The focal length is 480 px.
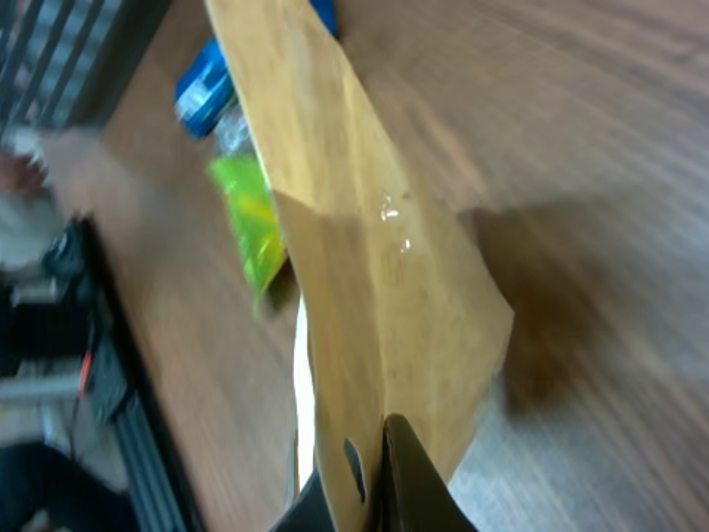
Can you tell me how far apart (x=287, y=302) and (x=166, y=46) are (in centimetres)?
33.0

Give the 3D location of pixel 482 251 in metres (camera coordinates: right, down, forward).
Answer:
(0.073, -0.008, 0.271)

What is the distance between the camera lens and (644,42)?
0.226m

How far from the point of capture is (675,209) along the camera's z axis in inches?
8.39

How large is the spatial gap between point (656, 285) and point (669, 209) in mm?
36

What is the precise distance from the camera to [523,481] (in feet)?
0.809

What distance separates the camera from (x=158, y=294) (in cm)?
48.0

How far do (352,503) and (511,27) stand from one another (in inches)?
11.09

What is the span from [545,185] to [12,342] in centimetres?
46.3

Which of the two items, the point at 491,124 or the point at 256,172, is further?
the point at 256,172

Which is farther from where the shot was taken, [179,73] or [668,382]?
[179,73]

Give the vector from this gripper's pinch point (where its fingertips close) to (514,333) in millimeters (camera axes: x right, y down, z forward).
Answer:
(83, 2, 161)

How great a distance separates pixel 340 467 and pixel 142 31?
1.898ft

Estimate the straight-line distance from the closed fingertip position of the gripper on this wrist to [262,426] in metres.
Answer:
0.303

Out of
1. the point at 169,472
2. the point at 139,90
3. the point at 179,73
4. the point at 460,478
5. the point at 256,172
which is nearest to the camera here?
the point at 460,478

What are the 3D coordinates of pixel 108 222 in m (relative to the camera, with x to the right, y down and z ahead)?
(-0.281, -0.050, 0.559)

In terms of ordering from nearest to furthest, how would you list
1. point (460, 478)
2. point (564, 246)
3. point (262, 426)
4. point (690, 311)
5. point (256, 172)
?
1. point (690, 311)
2. point (564, 246)
3. point (460, 478)
4. point (256, 172)
5. point (262, 426)

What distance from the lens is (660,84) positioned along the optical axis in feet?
0.723

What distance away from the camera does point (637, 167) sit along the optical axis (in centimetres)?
22.4

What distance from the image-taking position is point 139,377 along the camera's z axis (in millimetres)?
484

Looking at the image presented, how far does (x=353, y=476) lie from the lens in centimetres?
6.9

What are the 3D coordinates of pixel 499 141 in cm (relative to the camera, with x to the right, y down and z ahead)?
(8.4, -7.1, 27.0)

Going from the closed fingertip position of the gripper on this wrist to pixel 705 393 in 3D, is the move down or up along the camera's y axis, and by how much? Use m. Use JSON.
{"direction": "down", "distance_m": 0.021}

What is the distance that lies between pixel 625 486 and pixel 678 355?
6.7cm

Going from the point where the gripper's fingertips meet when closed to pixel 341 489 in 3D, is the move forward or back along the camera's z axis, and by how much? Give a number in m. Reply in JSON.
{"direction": "back", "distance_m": 0.030}

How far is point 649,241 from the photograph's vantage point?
0.718 feet
